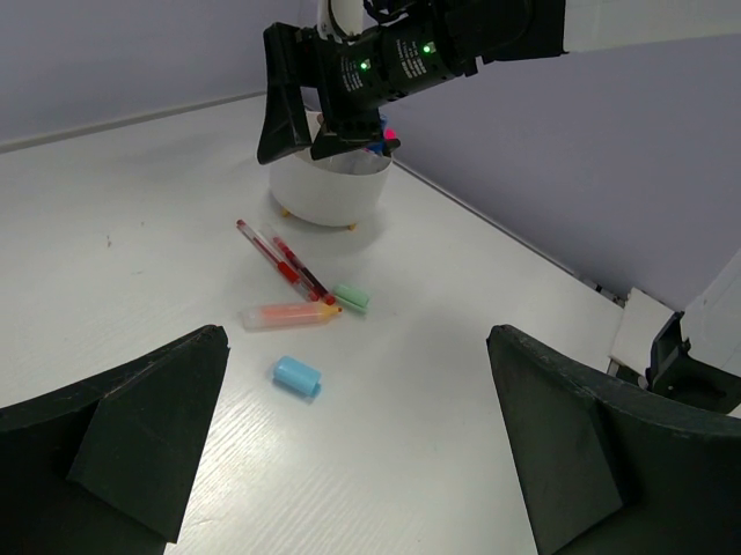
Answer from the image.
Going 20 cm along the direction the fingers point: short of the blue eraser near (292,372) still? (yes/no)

no

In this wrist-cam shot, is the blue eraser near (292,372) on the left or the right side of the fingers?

left

